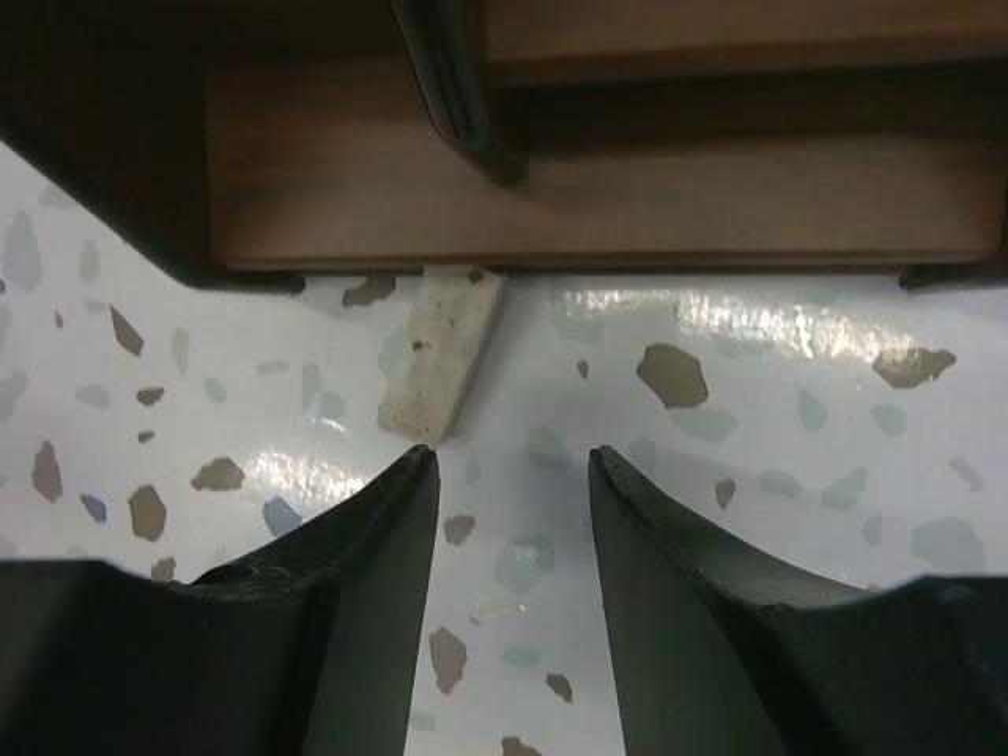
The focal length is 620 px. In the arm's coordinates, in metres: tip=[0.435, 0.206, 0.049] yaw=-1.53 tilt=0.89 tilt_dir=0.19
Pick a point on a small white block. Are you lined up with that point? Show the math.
Small white block: at (441, 374)
Going straight down, the gripper lands at: (533, 448)
Error right in the picture ~ -0.023 m
Error up in the picture ~ 0.021 m
Picture right, in the arm's axes = (cos(yaw), sin(yaw)) = (cos(-1.53), sin(-1.53)) = (0.041, -0.999)
Picture up, in the arm's axes = (-sin(yaw), cos(yaw)) = (0.999, 0.041)
Move = error right * picture right + error up * picture up = -0.023 * (0.041, -0.999) + 0.021 * (0.999, 0.041) = (0.020, 0.024) m
New position = tip + move = (0.435, 0.206) + (0.020, 0.024) = (0.455, 0.230) m
Distance to move = sqrt(0.020**2 + 0.024**2) = 0.031 m
Lined up (within 0.02 m)? 0.031 >= 0.02, so no
